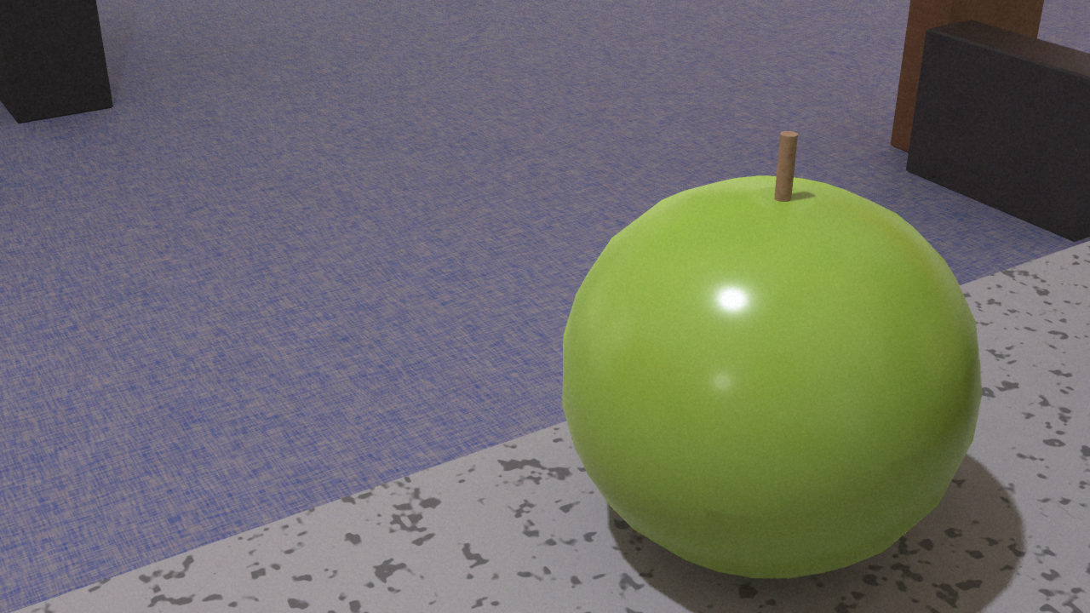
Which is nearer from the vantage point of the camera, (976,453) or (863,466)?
(863,466)

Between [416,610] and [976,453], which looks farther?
[976,453]

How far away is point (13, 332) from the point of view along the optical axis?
177.0 centimetres

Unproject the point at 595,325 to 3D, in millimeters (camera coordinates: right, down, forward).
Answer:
(7, 3, 186)

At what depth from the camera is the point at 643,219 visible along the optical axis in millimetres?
195

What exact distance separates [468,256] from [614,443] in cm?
181.8

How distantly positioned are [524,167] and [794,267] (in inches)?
85.71

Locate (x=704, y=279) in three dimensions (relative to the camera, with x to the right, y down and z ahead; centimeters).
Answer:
(2.2, -0.4, 17.6)

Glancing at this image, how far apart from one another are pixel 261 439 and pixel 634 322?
141.0 centimetres

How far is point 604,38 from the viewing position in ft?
10.16

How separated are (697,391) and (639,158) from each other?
2229mm

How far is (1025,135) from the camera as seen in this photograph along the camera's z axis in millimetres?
2077

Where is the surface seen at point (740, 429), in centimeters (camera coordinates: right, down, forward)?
(2.6, 1.7, 17.1)

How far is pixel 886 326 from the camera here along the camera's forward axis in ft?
0.57

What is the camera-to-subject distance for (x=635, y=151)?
7.914 feet

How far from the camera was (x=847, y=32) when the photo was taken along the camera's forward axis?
10.347 feet

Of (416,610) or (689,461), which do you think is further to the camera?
(416,610)

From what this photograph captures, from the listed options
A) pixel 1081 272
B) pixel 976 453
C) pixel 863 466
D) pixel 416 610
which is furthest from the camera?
pixel 1081 272

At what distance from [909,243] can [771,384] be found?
3.4 cm

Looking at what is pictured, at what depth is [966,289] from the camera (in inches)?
11.59

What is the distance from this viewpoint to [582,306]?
193 millimetres

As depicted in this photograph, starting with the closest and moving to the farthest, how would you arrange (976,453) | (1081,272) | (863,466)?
(863,466), (976,453), (1081,272)

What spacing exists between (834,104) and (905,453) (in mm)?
2590
